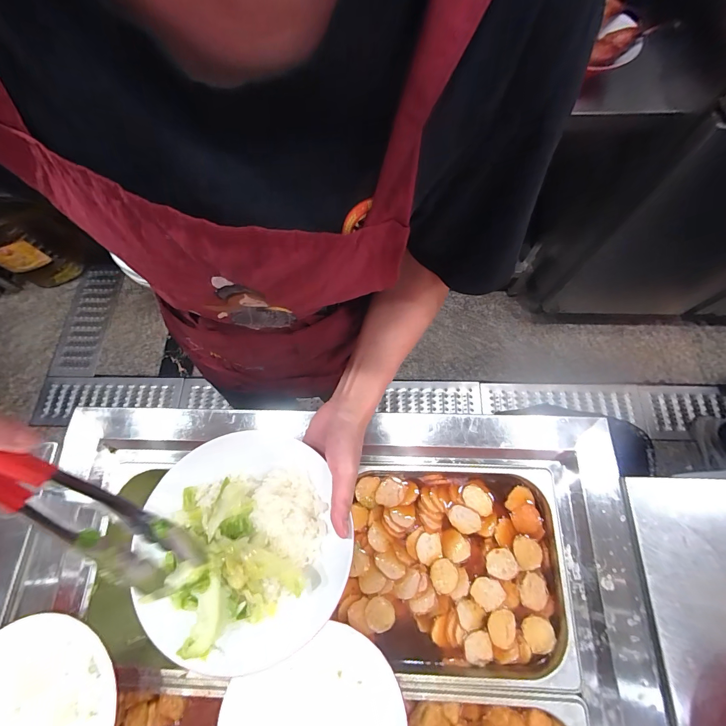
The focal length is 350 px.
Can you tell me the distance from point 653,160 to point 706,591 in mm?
865

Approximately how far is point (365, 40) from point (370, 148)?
0.040 meters

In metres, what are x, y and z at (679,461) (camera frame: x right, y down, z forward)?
(1.089, 0.339, 1.211)

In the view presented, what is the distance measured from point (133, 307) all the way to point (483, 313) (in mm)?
1495

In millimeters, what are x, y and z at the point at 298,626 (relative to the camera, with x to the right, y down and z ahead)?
(-57, 234, 312)

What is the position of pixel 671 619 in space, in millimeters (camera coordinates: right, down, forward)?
(373, 310, 426)

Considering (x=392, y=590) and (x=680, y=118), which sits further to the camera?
(x=680, y=118)

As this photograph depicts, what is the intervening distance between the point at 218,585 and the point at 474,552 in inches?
13.67

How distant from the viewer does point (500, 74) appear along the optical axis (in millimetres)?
162

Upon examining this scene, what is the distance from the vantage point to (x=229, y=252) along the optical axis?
0.670 ft

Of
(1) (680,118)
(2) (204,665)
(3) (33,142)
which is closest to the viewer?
(3) (33,142)

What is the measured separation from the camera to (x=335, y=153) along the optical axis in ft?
0.594

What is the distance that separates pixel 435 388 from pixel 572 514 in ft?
2.780

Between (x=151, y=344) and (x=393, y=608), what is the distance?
1.417 meters

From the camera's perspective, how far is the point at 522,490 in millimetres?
512

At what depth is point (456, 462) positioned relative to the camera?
0.525 metres

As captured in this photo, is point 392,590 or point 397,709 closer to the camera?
point 397,709

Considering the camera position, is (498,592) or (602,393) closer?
(498,592)

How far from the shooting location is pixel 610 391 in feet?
4.391

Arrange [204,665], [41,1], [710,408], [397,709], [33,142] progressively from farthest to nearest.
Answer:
[710,408], [397,709], [204,665], [33,142], [41,1]

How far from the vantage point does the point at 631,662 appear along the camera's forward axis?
1.379ft

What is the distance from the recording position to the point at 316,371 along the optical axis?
518 millimetres

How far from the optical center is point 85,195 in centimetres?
19.0
